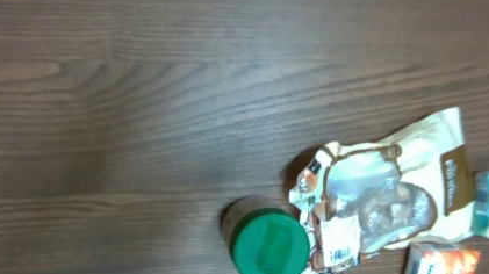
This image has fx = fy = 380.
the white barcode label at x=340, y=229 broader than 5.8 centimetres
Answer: nope
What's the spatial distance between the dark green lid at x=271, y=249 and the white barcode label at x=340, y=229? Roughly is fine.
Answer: 10 centimetres
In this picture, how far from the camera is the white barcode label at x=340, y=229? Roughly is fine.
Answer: 38 centimetres
